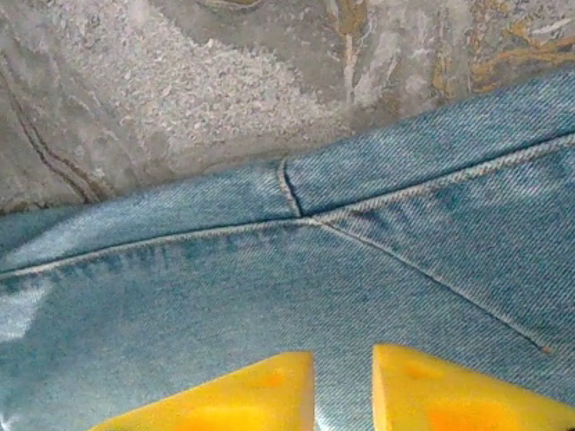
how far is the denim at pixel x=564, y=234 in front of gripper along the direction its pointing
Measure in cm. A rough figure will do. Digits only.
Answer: 6
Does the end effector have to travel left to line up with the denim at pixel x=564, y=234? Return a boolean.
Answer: false
